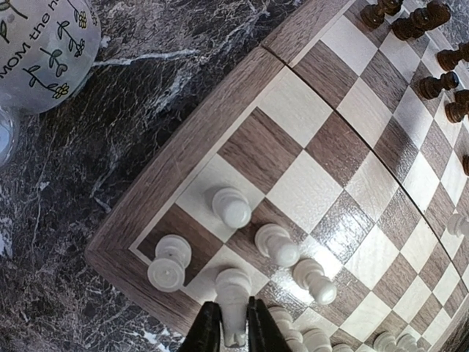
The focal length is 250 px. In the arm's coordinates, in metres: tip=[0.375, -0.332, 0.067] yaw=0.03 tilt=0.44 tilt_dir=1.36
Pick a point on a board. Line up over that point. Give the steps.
Board: pixel (331, 142)
Going straight down, the gripper lands at: (234, 310)
Error right in the picture ≈ 0.054 m
Error up in the picture ≈ 0.070 m
Picture right, in the arm's axes = (cos(yaw), sin(yaw)) = (cos(0.03), sin(0.03)) = (1.000, 0.030)
Picture up, in the arm's axes = (-sin(yaw), cos(yaw)) = (-0.030, 1.000)
Move = error right * picture right + error up * picture up = 0.054 * (1.000, 0.030) + 0.070 * (-0.030, 1.000) = (0.052, 0.072) m
New position = tip + move = (0.375, -0.332) + (0.052, 0.072) = (0.427, -0.260) m
Distance to move = sqrt(0.052^2 + 0.072^2) = 0.089 m
Lined up before moving (within 0.02 m)? 0.089 >= 0.02, so no
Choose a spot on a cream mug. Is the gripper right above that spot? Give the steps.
Cream mug: pixel (49, 37)
Going straight down, the gripper lands at: (234, 310)
Error right in the picture ≈ -0.080 m
Error up in the picture ≈ 0.117 m
Picture right, in the arm's axes = (cos(yaw), sin(yaw)) = (cos(0.03), sin(0.03)) = (1.000, 0.030)
Picture up, in the arm's axes = (-sin(yaw), cos(yaw)) = (-0.030, 1.000)
Move = error right * picture right + error up * picture up = -0.080 * (1.000, 0.030) + 0.117 * (-0.030, 1.000) = (-0.084, 0.115) m
New position = tip + move = (0.375, -0.332) + (-0.084, 0.115) = (0.291, -0.217) m
Distance to move = sqrt((-0.084)^2 + 0.115^2) = 0.142 m
Lined up (within 0.02 m)? 0.142 >= 0.02, so no
